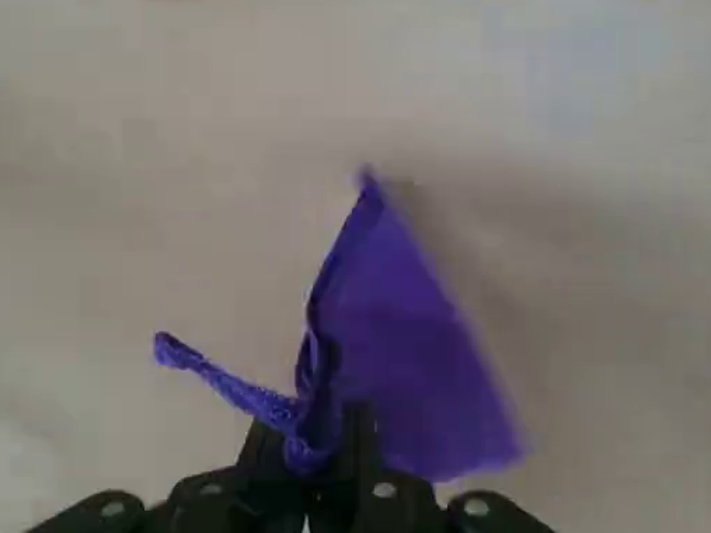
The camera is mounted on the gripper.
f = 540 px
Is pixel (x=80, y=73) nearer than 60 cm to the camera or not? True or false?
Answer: true
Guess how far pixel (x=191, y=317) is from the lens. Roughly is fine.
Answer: 52 cm
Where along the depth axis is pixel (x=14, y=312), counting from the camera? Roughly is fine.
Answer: 58 cm
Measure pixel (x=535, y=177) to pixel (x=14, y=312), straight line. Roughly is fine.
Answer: 55 cm
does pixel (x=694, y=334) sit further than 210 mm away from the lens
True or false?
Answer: true
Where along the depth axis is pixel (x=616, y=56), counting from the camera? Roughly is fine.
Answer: 36 cm
